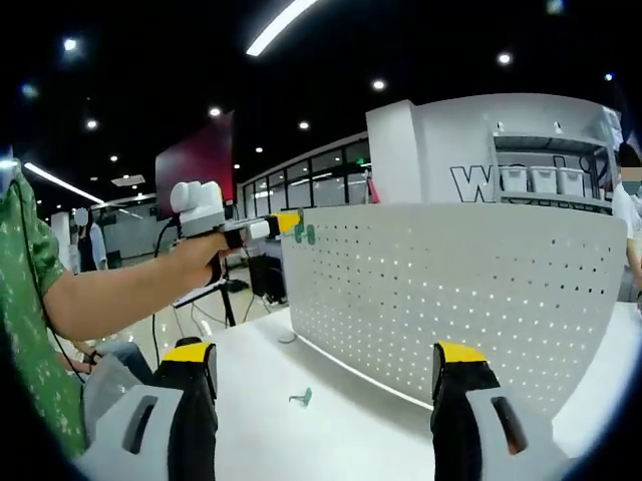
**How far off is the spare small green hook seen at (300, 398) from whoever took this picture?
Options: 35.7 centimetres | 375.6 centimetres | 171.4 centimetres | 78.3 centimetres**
35.7 centimetres

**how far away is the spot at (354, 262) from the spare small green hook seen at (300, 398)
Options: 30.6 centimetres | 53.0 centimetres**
30.6 centimetres

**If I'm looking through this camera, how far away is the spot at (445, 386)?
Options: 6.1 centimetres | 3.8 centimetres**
6.1 centimetres

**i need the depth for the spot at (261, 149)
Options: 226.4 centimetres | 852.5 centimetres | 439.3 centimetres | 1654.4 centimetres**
439.3 centimetres

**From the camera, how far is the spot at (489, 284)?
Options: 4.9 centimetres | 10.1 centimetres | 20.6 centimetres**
20.6 centimetres

